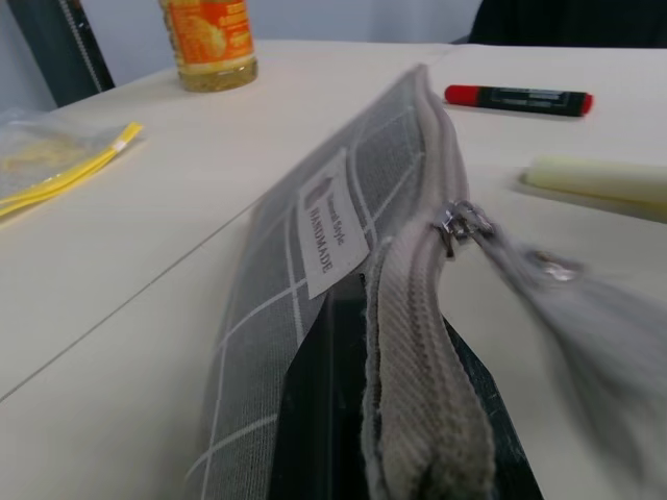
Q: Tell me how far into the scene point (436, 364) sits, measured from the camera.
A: about 6.1 cm
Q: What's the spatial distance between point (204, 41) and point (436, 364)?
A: about 51.8 cm
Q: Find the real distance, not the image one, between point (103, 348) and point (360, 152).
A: about 14.7 cm
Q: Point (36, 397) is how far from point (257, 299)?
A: about 11.0 cm
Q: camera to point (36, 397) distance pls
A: about 17.1 cm
